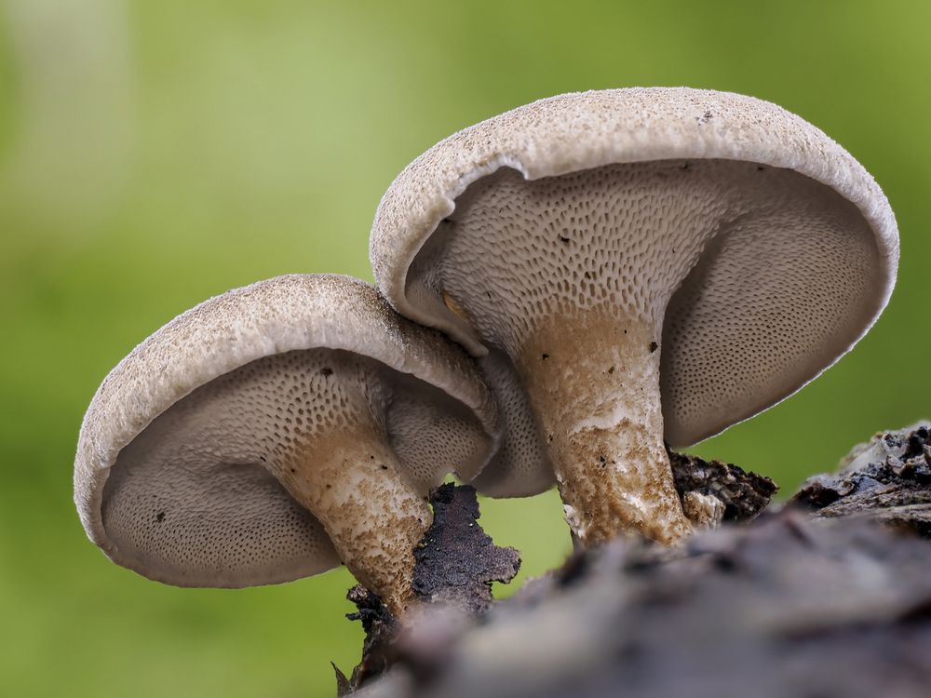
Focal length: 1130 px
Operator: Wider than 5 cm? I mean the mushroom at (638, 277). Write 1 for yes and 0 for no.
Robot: 0
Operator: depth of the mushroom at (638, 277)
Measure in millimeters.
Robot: 81 mm.
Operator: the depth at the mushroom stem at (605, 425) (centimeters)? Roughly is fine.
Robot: 8 cm.
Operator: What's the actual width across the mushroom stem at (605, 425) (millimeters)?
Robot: 8 mm.
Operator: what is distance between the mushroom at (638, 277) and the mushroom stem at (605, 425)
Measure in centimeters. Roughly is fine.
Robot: 1 cm.
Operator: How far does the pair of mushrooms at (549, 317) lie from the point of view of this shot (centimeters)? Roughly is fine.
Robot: 8 cm.
